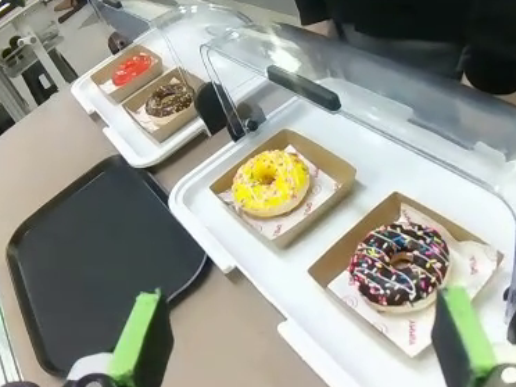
Locate the cardboard holder at <341, 171> first; is the black tray at <107, 243> on its left or right side in the image?
Answer: Left.
The yellow donut is fixed in place; which horizontal direction should the black tray at <107, 243> be shifted to reach it?
Answer: Right.
Would the robot find the yellow donut too wide for its fingers, which open to 7 cm? Answer yes or no.
Answer: Yes.
Toward the yellow donut in the image: is the black tray at <107, 243> moved up or down?
Answer: Up.
When the black tray at <107, 243> is moved to the cardboard holder at <341, 171>, is the motion up or down in the image?
Answer: Up.
